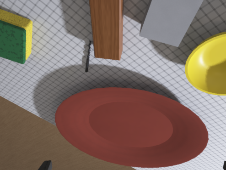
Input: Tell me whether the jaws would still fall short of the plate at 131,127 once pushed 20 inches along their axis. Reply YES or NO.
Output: NO
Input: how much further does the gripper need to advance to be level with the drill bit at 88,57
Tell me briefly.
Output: Still 7.5 inches.
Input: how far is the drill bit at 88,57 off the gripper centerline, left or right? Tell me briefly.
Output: Probably 2.1 inches to the left.
